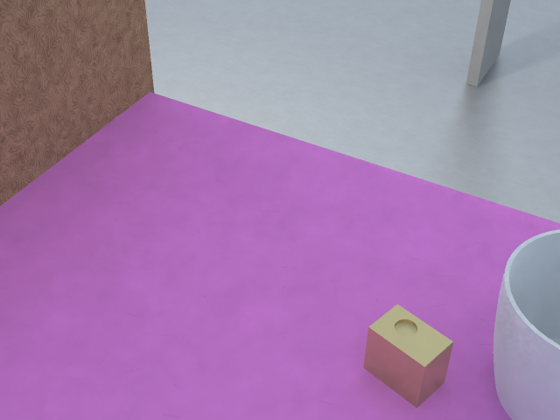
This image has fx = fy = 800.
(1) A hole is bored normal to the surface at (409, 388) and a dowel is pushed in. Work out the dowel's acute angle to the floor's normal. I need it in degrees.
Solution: 90°
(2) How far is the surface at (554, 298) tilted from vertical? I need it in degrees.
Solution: 9°
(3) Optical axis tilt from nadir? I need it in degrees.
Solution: 50°
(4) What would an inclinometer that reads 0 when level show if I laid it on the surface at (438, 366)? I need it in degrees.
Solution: 90°
